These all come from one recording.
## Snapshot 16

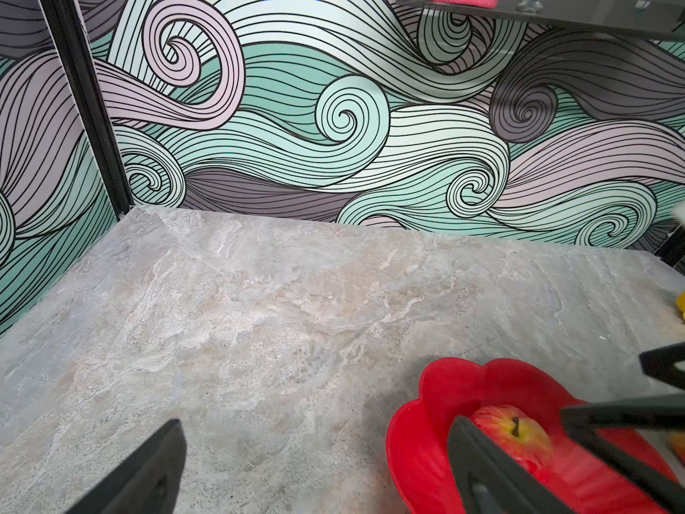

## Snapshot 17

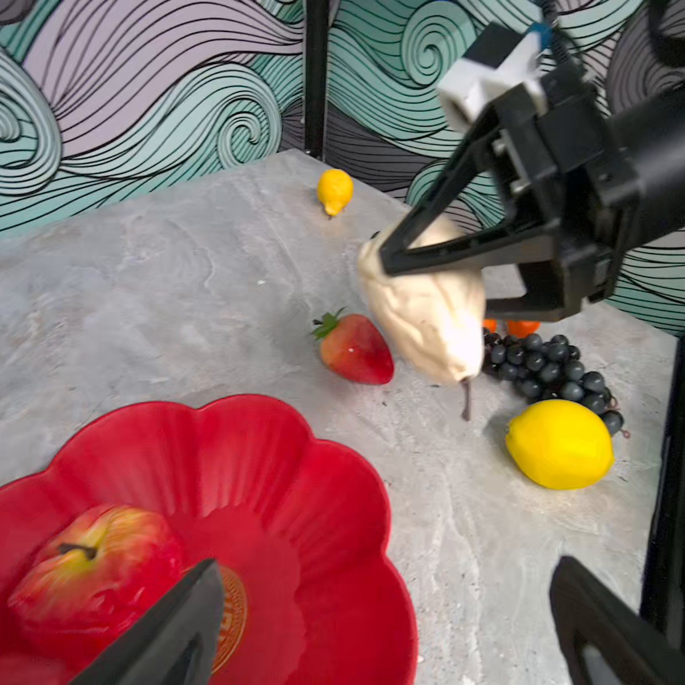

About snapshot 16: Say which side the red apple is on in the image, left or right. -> right
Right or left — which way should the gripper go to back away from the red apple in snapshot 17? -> right
